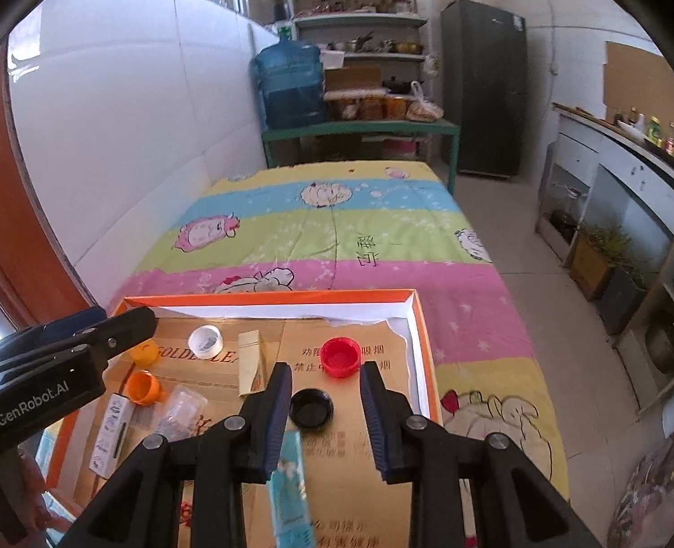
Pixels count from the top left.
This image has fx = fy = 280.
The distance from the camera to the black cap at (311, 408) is 16.2 centimetres.
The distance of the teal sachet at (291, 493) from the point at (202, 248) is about 33.2 centimetres.
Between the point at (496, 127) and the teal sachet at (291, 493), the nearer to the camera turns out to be the teal sachet at (291, 493).
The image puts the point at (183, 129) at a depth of 47.8 centimetres.
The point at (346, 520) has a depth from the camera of 11.5 centimetres.
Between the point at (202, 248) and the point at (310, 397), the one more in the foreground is the point at (310, 397).
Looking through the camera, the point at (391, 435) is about 6.9 centimetres away.
